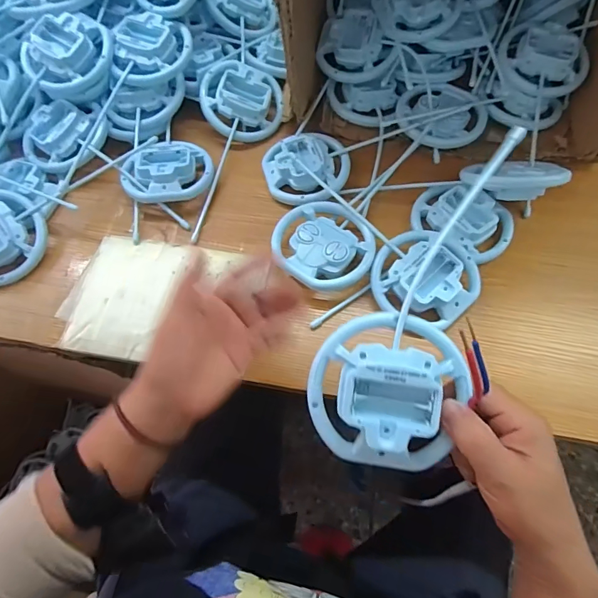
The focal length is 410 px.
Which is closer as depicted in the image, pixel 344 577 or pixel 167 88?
pixel 344 577

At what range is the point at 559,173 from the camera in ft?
1.35

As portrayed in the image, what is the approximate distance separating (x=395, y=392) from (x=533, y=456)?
0.09 metres

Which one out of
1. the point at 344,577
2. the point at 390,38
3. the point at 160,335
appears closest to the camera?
the point at 160,335

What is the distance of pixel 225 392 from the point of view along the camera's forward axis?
1.084ft

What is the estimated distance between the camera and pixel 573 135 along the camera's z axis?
1.586 feet

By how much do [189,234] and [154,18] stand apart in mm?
261

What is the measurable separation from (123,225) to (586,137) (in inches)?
21.19

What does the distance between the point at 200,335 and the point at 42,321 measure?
0.23 m

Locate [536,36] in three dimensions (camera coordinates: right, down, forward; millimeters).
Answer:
(273, -303, 475)

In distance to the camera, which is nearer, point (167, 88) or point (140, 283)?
point (140, 283)

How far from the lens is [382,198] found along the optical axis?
0.48 m

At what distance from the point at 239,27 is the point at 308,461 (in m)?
0.94

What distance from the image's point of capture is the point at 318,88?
1.720 ft

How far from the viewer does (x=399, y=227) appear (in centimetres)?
45.8

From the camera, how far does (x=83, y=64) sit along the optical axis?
0.48m

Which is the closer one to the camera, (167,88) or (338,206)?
(338,206)

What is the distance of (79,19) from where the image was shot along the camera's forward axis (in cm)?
47.3

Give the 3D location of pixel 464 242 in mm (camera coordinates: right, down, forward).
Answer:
(172, -59, 429)

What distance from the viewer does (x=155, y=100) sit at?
1.657ft

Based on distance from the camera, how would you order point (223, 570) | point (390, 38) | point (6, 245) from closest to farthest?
1. point (223, 570)
2. point (6, 245)
3. point (390, 38)

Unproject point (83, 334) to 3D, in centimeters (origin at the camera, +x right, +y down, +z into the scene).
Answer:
(-22.0, 3.6, 42.1)

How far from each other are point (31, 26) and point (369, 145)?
0.42 metres
